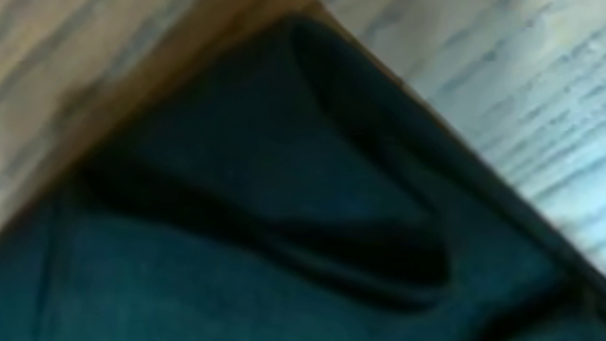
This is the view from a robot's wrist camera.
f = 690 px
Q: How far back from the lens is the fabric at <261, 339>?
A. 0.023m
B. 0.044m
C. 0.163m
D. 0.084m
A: C. 0.163m
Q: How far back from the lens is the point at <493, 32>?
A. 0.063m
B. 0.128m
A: B. 0.128m
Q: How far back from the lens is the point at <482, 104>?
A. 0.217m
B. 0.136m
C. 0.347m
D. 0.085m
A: B. 0.136m
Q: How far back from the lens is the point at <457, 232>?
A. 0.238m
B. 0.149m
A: B. 0.149m
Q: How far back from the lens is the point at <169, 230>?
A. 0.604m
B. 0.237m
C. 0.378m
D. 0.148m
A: D. 0.148m
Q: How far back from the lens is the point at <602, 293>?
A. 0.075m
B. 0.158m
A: B. 0.158m
